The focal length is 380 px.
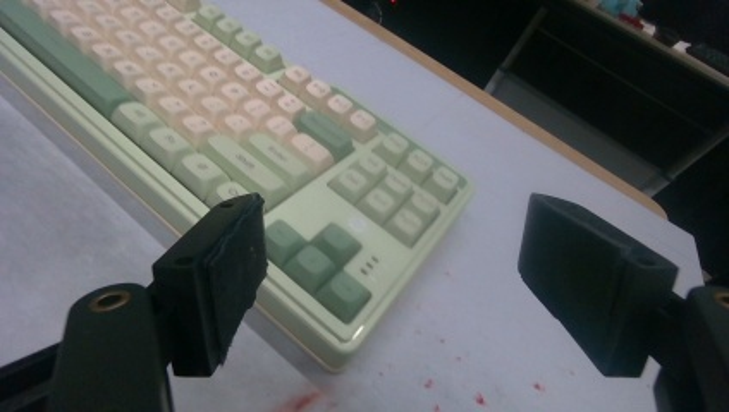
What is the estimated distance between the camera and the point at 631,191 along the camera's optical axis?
439mm

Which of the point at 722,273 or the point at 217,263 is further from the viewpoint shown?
the point at 722,273

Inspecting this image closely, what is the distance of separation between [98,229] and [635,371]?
202 mm

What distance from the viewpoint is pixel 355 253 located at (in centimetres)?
18.3

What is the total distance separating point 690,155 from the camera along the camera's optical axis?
51.44 inches

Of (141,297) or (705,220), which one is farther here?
(705,220)

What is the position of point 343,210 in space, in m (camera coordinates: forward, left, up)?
(0.200, 0.011, -0.002)

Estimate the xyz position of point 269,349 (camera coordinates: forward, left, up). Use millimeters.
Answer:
(162, 41, -63)

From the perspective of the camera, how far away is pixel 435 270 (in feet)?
0.751

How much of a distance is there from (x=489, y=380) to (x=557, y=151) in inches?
12.79

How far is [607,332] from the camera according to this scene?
0.237 ft

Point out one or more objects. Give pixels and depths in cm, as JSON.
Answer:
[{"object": "keyboard", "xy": [215, 110], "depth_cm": 20.9}]

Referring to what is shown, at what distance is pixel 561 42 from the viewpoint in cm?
139.2

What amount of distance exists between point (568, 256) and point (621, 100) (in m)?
1.611

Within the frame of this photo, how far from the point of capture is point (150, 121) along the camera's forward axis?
18.9 centimetres

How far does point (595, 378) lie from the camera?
0.712 feet

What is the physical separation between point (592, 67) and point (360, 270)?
155.6 centimetres

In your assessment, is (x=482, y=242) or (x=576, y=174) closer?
(x=482, y=242)
